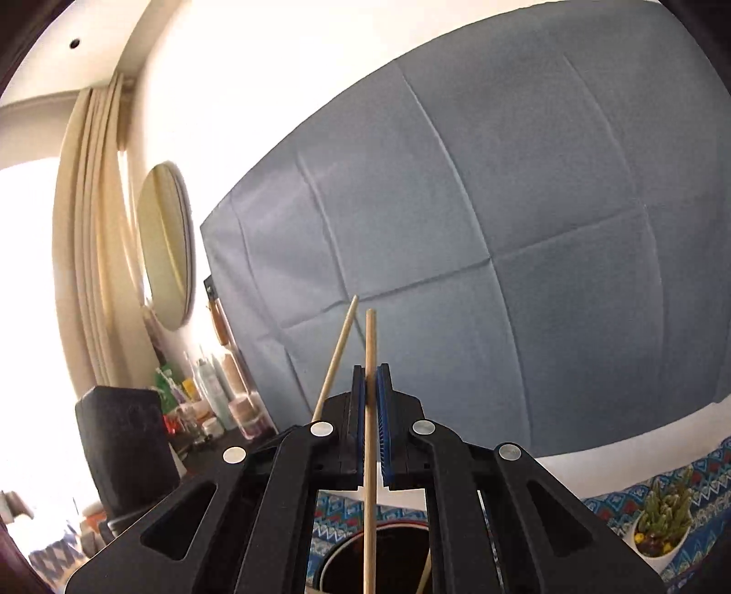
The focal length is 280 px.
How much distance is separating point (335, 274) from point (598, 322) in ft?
1.188

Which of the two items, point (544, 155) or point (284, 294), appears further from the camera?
point (284, 294)

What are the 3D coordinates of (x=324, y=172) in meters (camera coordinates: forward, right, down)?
(0.380, -0.059, -0.194)

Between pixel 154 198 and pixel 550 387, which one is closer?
pixel 550 387

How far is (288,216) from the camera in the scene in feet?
1.429

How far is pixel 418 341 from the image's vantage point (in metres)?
0.368

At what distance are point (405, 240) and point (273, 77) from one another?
1.354 feet

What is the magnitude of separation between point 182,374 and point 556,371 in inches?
45.49

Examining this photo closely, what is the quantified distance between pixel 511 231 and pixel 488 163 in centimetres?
8.2

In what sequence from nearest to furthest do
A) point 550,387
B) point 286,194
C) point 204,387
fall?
point 550,387, point 286,194, point 204,387

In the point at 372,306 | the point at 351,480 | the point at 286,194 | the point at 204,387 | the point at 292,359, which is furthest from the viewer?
the point at 204,387

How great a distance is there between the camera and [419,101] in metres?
0.281

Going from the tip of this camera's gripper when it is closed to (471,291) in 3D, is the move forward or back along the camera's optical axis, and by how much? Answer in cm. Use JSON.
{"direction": "forward", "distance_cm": 18.6}

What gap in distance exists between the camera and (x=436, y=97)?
26.8cm

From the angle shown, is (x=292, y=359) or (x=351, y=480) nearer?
(x=351, y=480)

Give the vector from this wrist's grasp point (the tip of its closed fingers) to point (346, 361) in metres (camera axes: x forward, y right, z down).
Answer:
(0.314, -0.030, 0.054)

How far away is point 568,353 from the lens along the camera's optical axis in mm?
265

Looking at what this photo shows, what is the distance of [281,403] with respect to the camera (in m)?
0.590

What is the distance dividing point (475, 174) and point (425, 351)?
0.766 ft

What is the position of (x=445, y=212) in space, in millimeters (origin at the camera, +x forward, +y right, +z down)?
(309, 95, -108)

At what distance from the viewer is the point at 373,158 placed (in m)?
0.336

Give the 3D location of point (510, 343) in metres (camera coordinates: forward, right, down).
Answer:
(0.303, 0.175, 0.046)

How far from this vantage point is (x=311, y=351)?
0.485 meters

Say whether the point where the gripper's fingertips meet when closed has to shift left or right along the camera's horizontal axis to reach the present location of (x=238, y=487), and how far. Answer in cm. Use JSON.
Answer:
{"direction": "left", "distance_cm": 3.3}

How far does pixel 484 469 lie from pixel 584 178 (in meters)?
0.310

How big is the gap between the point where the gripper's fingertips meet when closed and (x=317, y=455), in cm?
5.9

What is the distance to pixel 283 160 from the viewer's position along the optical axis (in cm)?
41.4
